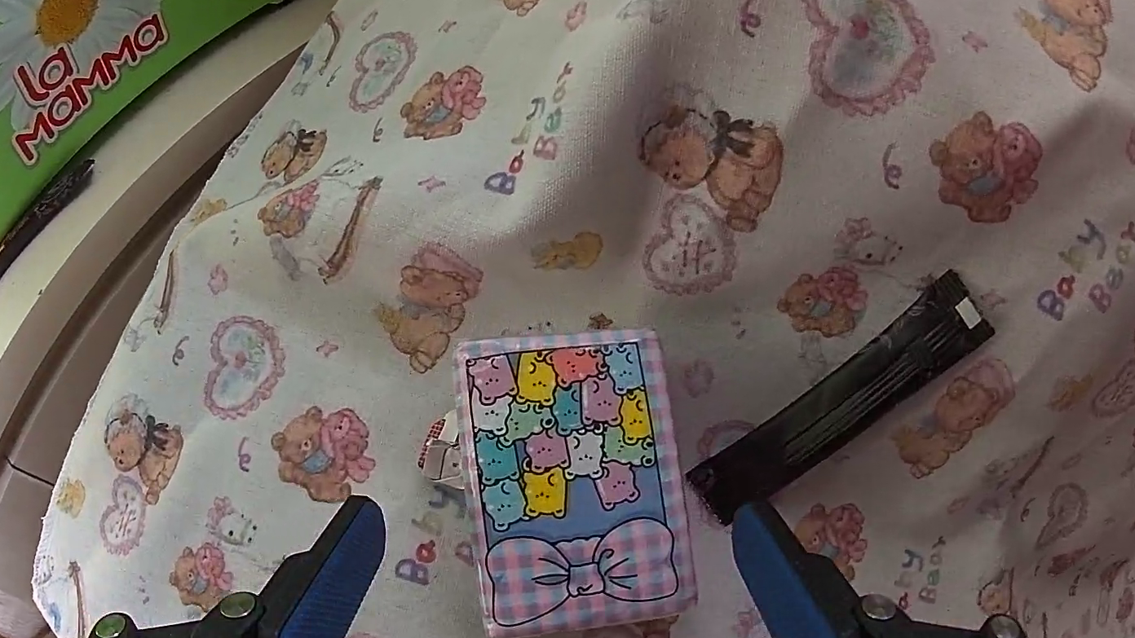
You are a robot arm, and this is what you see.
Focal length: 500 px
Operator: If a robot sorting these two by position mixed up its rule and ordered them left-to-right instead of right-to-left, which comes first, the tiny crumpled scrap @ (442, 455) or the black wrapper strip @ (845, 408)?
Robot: the tiny crumpled scrap
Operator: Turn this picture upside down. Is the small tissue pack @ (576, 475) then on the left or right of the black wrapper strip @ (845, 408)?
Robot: right
